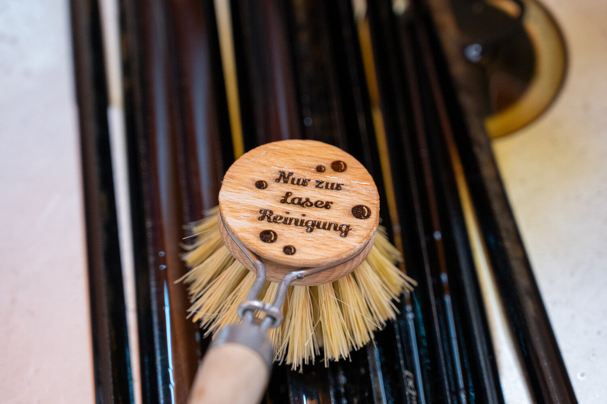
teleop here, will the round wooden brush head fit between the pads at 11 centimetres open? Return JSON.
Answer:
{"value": true}
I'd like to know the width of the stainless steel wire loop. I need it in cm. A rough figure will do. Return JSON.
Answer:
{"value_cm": 4}
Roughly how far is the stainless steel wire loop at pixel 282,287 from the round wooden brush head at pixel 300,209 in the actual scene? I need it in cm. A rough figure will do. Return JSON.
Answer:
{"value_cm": 3}
